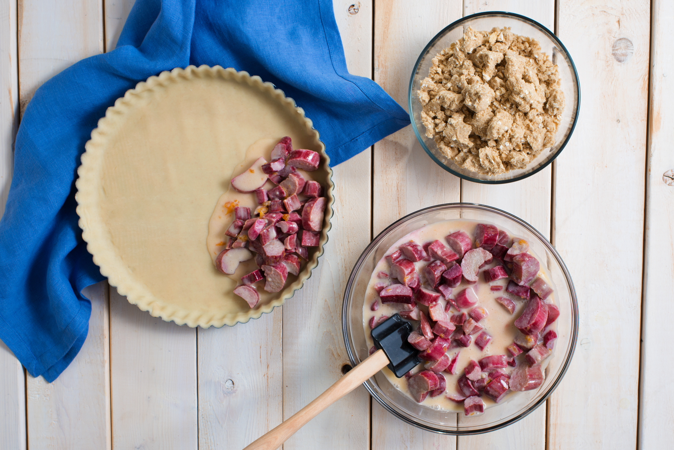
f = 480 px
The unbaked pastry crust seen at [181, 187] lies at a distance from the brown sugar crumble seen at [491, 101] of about 332 mm.
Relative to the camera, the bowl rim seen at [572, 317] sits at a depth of 513 mm.
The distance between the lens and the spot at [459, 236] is 493 mm.
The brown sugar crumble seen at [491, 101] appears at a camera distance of 457 mm.
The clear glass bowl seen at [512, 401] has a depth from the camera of 518 mm.
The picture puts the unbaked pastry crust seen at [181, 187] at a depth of 517 mm.
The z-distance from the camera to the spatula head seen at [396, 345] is 473 mm.
